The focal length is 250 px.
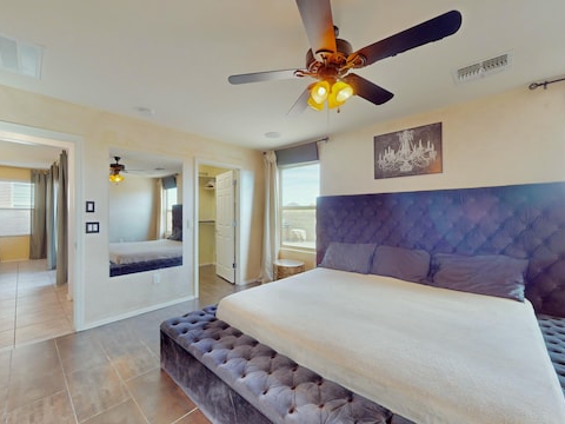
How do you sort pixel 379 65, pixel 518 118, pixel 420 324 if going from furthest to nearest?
pixel 518 118 > pixel 379 65 > pixel 420 324

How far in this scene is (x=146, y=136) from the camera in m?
3.09

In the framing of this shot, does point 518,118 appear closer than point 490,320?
No

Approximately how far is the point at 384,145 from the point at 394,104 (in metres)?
0.64

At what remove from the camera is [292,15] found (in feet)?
4.96

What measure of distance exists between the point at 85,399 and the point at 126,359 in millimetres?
475

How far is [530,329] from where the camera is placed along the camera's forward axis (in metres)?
1.67

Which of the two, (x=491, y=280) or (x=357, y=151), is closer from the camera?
(x=491, y=280)

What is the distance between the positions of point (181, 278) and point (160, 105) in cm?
231

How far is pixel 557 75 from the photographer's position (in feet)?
7.85

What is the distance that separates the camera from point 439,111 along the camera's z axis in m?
3.00

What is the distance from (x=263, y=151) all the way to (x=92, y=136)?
2.69m

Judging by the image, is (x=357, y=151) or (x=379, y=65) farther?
(x=357, y=151)

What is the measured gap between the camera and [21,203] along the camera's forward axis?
567 centimetres

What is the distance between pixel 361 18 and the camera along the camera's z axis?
1.57 m

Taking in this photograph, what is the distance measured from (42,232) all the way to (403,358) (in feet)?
26.4

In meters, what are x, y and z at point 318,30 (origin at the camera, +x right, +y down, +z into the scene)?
(0.16, -0.89, 1.26)

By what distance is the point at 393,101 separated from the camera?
9.07ft

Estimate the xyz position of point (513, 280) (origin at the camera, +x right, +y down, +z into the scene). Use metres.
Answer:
(1.90, 0.58, 2.30)

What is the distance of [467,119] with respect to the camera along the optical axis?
285 cm

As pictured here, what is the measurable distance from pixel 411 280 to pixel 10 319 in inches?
179

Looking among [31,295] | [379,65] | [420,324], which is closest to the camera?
[420,324]

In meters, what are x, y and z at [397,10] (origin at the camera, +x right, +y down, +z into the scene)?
(0.64, -1.16, 1.53)
